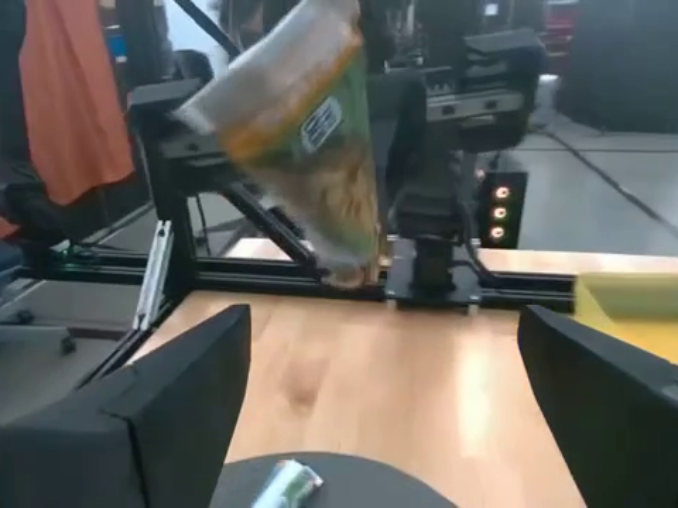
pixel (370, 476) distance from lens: 377 millimetres
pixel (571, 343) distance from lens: 85 millimetres
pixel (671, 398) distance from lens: 62 millimetres
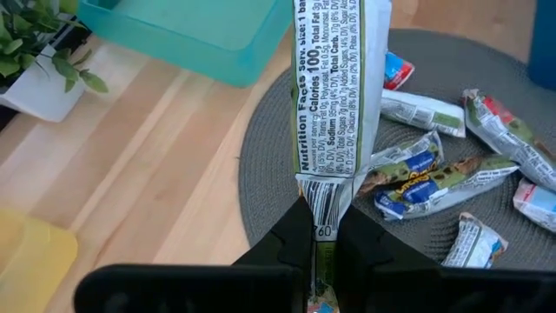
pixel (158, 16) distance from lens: 378 millimetres
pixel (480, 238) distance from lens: 231 millimetres
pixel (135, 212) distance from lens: 274 millimetres
